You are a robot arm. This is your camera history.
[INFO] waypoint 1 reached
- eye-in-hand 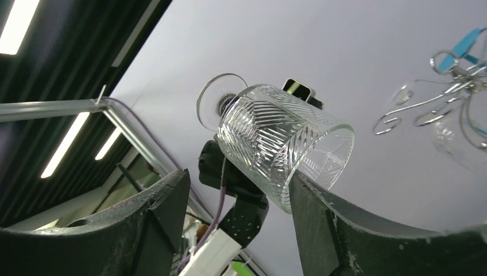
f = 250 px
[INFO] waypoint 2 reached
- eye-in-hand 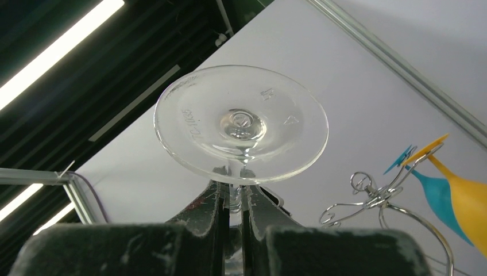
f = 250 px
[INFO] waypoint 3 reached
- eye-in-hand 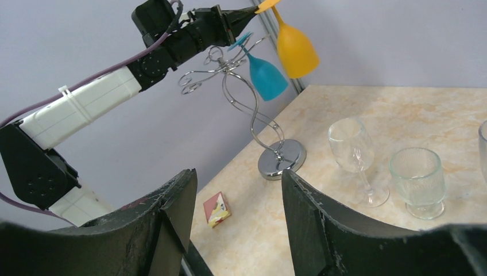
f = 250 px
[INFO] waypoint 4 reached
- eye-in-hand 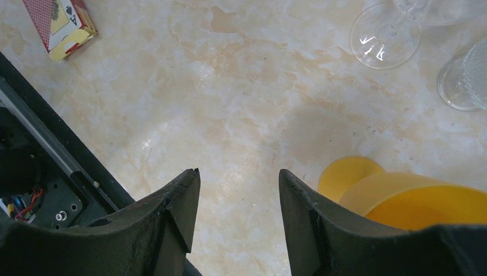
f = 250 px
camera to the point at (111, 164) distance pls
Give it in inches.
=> ~13 inches
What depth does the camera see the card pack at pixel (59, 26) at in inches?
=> ~12 inches
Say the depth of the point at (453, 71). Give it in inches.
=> ~10 inches
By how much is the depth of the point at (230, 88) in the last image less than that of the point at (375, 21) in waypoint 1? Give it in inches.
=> 11 inches
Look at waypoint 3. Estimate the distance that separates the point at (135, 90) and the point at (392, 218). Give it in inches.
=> ~20 inches
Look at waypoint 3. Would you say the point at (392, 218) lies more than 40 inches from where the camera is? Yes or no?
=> no
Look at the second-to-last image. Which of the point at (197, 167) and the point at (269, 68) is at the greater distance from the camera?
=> the point at (197, 167)
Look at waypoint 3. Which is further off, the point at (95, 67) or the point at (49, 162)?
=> the point at (95, 67)
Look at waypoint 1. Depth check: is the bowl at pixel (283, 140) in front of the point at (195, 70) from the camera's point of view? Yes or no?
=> yes
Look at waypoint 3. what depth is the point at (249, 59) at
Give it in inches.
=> ~24 inches
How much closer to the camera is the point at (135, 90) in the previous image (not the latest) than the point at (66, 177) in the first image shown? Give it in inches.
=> 110 inches
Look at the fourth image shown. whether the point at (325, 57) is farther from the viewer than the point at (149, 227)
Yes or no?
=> yes
